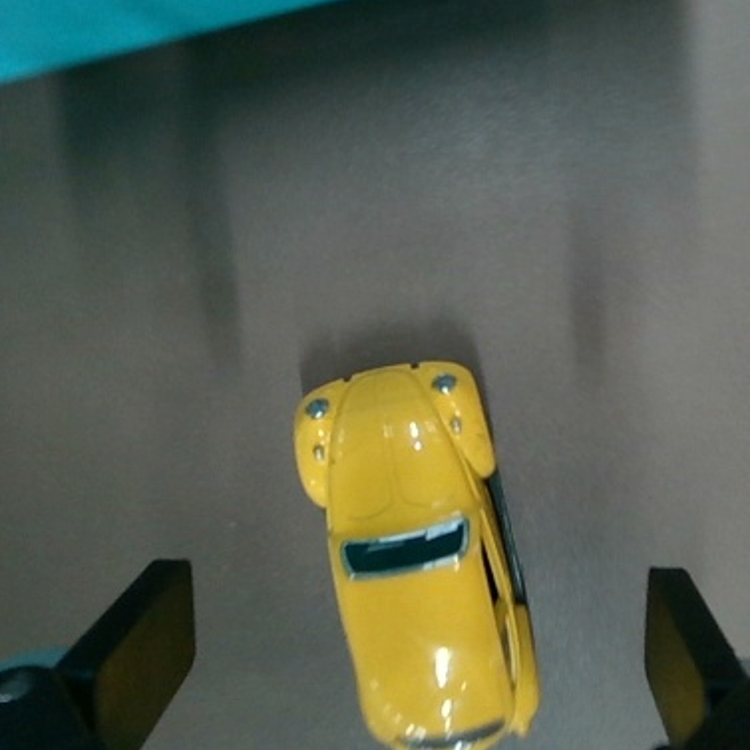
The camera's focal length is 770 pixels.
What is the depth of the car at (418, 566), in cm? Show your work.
Physical span ≈ 4.2 cm
Edges: (335, 588), (504, 544)
Span in pixels = √((504 - 335)² + (588 - 544)²) = 175 px
Depth = focal length × physical span / span in pixels = 770 × 4.2 / 175 = 18.5 cm
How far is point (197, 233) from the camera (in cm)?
19.3
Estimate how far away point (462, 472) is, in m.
0.182
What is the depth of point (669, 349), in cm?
19.9
